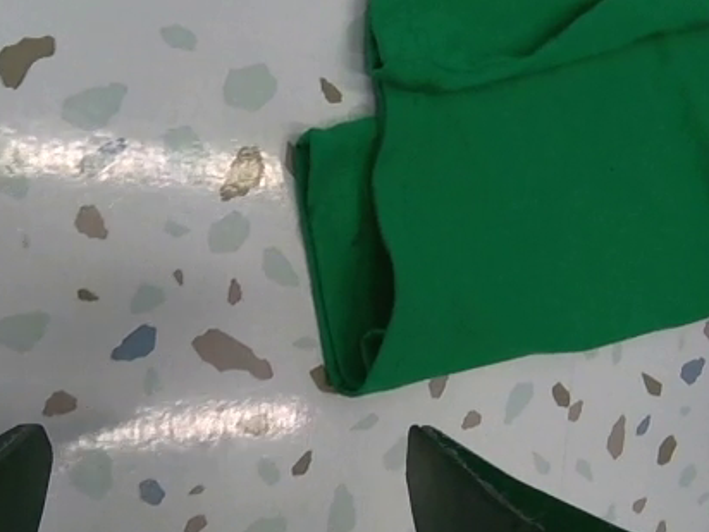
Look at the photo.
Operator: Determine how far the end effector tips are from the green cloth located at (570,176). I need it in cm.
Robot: 20.8cm
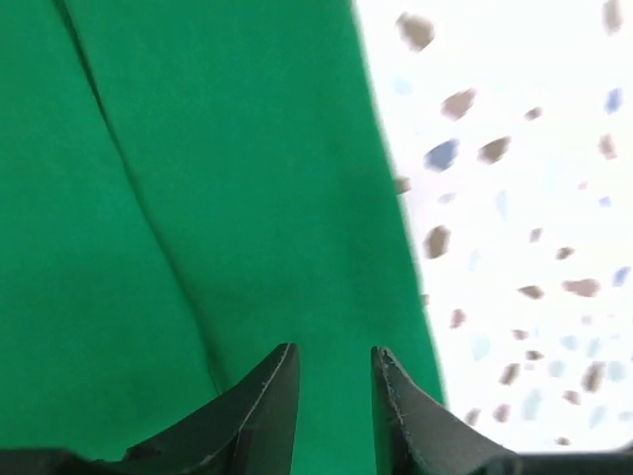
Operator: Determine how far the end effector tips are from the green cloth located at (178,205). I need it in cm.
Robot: 8.4cm
